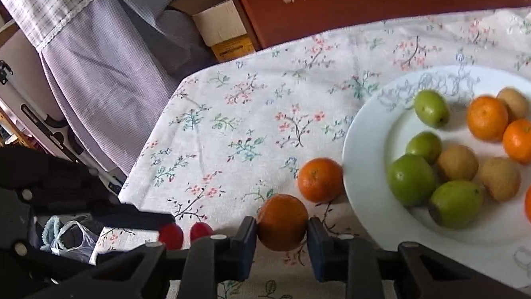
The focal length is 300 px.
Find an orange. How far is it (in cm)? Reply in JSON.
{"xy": [282, 221], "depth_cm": 14.1}
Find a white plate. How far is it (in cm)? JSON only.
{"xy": [363, 173], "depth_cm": 19.9}
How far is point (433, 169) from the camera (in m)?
0.182
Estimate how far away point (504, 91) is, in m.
0.179
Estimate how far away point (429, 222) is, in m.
0.163
